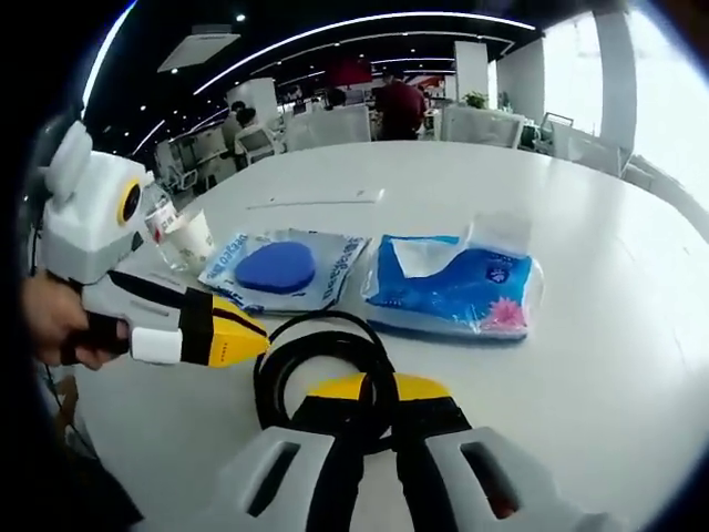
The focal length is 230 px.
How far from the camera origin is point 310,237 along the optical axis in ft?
0.946

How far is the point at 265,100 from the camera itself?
3.573 metres

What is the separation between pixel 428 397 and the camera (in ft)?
0.275

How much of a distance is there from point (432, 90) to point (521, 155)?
454.2 cm

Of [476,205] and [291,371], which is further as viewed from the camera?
[476,205]

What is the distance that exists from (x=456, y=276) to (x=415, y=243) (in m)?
0.042

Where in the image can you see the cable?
[321,349]

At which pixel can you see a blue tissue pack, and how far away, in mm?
[454,283], 178 mm

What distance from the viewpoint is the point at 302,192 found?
46.8 cm

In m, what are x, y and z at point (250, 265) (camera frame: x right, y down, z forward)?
(-0.149, -0.005, 0.262)

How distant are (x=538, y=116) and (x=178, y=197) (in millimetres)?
6432

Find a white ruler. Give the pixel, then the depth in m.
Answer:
[320,200], 0.417 m

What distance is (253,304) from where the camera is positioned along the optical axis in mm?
218

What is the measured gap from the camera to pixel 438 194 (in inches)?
15.12

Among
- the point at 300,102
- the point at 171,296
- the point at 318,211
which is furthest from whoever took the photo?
the point at 300,102

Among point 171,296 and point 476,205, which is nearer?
point 171,296

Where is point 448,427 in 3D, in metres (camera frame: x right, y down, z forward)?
(0.025, 0.053, 0.063)

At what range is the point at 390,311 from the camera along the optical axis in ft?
0.589

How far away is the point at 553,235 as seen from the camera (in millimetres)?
266

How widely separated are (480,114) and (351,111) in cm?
63.8
